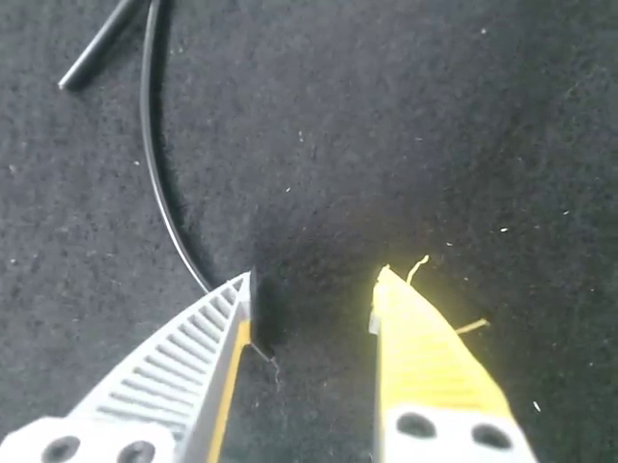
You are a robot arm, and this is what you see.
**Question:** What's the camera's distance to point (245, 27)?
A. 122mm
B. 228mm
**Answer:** A. 122mm

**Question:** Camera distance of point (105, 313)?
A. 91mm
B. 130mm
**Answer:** B. 130mm

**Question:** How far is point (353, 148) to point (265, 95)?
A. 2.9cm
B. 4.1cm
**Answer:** A. 2.9cm

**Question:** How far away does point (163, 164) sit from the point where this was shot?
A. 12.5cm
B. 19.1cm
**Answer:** A. 12.5cm

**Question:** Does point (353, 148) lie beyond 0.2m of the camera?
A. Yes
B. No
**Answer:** B. No

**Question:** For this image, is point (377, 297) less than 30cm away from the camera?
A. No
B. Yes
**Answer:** B. Yes

